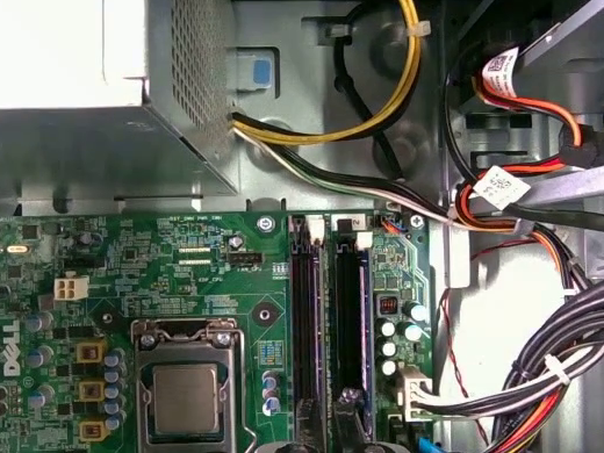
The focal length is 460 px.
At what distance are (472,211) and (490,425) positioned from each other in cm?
9.7

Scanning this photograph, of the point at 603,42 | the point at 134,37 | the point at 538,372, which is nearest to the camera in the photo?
the point at 134,37

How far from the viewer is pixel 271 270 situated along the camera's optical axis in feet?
0.727

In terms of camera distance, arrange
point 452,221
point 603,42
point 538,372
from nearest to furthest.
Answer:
1. point 603,42
2. point 538,372
3. point 452,221

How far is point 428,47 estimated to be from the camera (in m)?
0.237

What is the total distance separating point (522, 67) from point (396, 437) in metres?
0.166

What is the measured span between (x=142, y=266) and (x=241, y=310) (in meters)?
0.052

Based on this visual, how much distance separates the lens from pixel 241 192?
232mm

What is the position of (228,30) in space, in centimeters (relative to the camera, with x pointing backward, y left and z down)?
(-20.1, 3.2, -8.5)

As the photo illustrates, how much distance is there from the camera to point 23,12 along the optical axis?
0.080m

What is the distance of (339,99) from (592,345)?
0.156 meters

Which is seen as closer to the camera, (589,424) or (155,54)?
(155,54)

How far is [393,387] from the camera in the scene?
21.0 cm

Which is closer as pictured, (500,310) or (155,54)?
(155,54)

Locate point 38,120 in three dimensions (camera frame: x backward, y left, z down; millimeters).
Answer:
(-87, 50, -20)

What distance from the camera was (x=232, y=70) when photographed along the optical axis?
0.712 feet

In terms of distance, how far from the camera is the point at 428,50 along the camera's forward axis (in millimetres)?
237

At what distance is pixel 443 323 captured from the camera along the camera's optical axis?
23.3 cm

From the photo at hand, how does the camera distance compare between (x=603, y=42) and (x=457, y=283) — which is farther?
(x=457, y=283)

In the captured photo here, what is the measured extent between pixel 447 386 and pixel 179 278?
145mm

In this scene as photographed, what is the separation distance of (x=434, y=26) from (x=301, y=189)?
0.353 ft

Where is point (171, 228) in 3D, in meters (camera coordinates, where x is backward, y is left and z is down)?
(-0.221, 0.063, 0.001)

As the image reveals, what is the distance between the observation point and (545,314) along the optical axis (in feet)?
0.794
